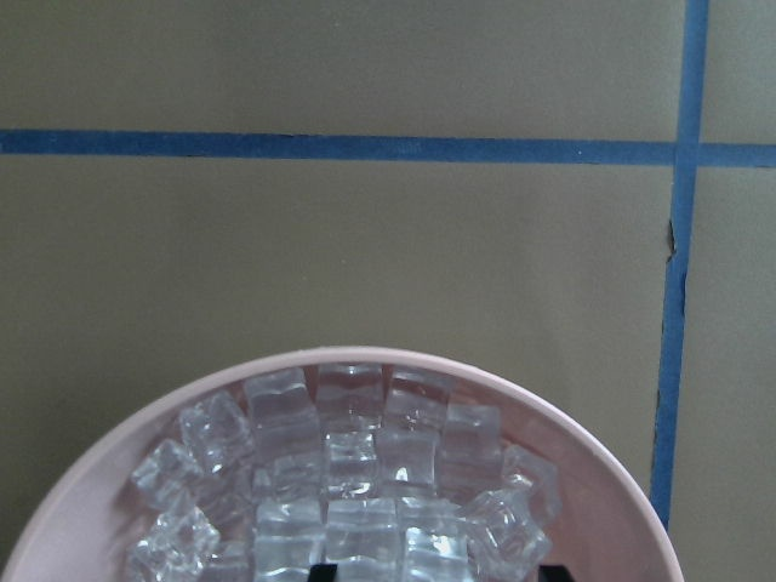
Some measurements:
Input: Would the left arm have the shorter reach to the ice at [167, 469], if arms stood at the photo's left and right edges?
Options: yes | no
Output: yes
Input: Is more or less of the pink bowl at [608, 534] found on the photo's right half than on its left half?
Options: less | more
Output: more
